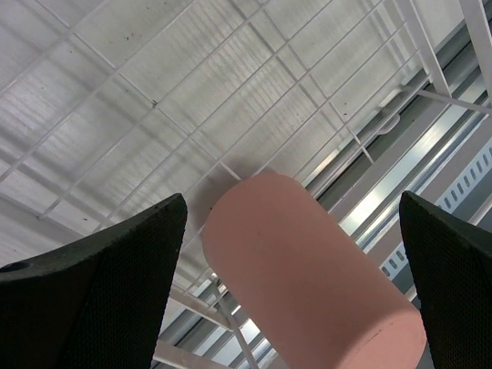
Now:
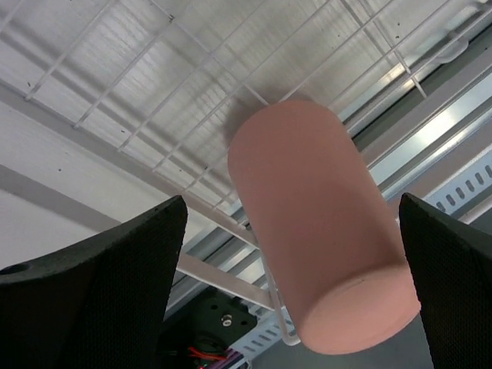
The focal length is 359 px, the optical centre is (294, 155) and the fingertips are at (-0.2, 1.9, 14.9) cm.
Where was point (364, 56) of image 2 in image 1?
[321, 133]
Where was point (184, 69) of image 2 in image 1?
[159, 154]
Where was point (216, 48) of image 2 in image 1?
[192, 133]
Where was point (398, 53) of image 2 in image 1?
[350, 128]
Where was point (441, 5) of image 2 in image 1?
[378, 89]
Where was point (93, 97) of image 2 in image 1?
[61, 189]
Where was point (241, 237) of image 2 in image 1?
[212, 319]
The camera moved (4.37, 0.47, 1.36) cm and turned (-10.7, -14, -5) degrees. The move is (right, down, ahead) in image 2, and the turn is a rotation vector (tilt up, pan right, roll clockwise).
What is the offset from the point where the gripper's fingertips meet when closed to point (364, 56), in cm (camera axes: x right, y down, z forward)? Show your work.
In image 1: (321, 133)
Lens distortion: small
Without the rotation = (321, 133) rotated by (10.7, 14, 5) degrees = (420, 68)
Shift in x = 420 - 364 = 56 px
Pixels from centre = 420 - 294 = 126 px
Depth = (focal length × move right - pixels from centre × move ahead) / shift = (359 × 4.37 - 126 × 1.36) / 56 = (1568.83 - 171.36) / 56 = 1397.47 / 56 = 25.0 cm
Right of the camera = (x - centre x) × depth / focal length = (364 - 294) × 25.0 / 359 = 4.9 cm
Down from the camera = (y - centre y) × depth / focal length = (56 - 155) × 25.0 / 359 = -6.9 cm
From the fingertips = (right, down, depth) - fingertips = (4.9, -6.9, 25.0) - (-0.2, 1.9, 14.9) = (5.1, -8.8, 10.1) cm
Between the fingers? no
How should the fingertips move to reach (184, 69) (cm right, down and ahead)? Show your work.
In image 1: (159, 154)
Lens distortion: small
Without the rotation = (159, 154) rotated by (10.7, 14, 5) degrees = (254, 80)
Shift in x = 254 - 184 = 70 px
Pixels from centre = 254 - 294 = -40 px
Depth = (focal length × move right - pixels from centre × move ahead) / shift = (359 × 4.37 - (-40) × 1.36) / 70 = (1568.83 - (-54.4)) / 70 = 1623.23 / 70 = 23.2 cm
Right of the camera = (x - centre x) × depth / focal length = (184 - 294) × 23.2 / 359 = -7.1 cm
Down from the camera = (y - centre y) × depth / focal length = (69 - 155) × 23.2 / 359 = -5.6 cm
From the fingertips = (right, down, depth) - fingertips = (-7.1, -5.6, 23.2) - (-0.2, 1.9, 14.9) = (-6.9, -7.5, 8.3) cm
Between the fingers? no
